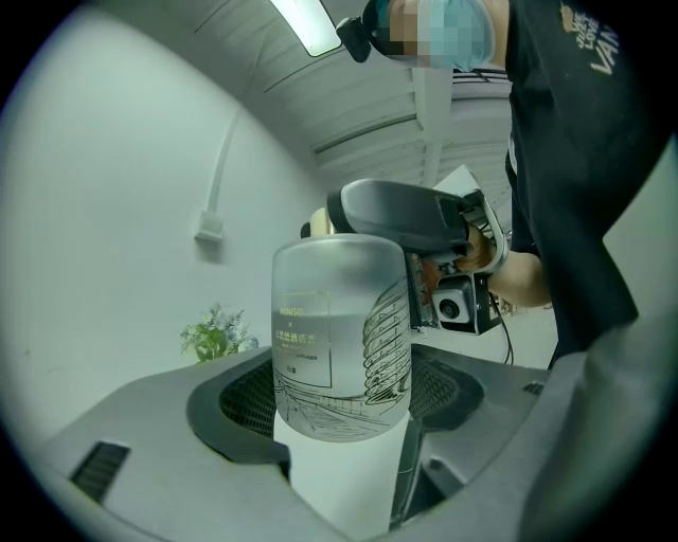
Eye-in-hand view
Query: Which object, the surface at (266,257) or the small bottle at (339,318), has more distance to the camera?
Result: the surface at (266,257)
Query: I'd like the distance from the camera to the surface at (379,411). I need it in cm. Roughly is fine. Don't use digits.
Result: five centimetres
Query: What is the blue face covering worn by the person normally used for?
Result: It is worn over the nose and mouth to help block germs and dust.
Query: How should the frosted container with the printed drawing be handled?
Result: Hold it firmly but gently around its sides and keep it upright, as it may be breakable or hold liquid.
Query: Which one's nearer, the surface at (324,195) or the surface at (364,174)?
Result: the surface at (324,195)
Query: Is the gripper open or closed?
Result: Open, with its jaws apart
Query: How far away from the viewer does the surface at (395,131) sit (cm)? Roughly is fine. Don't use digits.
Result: one hundred thirty-three centimetres
